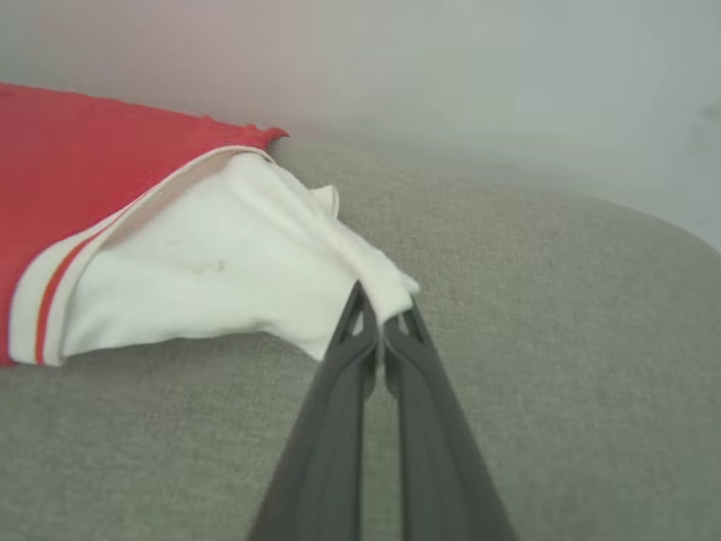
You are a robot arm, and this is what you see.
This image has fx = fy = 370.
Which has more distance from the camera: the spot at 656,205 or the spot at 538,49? The spot at 656,205.
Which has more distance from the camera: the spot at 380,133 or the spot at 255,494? The spot at 380,133.
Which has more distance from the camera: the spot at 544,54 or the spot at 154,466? The spot at 544,54.
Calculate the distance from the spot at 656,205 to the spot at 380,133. 37.1 cm.
